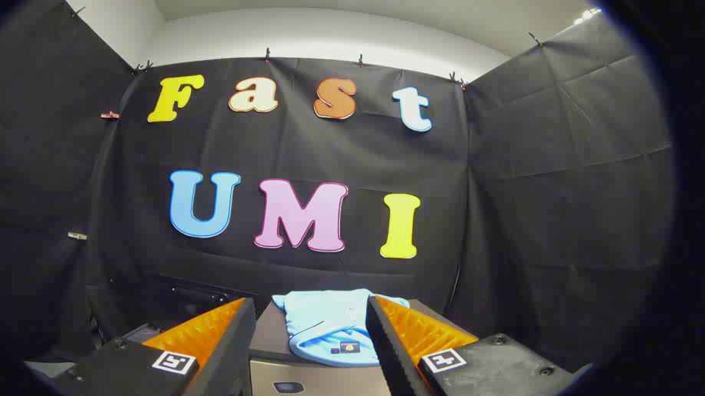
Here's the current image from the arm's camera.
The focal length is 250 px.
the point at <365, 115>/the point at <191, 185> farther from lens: point at <365, 115>
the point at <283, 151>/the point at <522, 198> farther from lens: point at <283, 151>
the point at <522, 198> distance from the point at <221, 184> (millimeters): 1205
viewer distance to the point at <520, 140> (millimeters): 842
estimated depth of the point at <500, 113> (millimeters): 950
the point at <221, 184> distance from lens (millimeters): 935
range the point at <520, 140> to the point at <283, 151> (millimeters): 1001
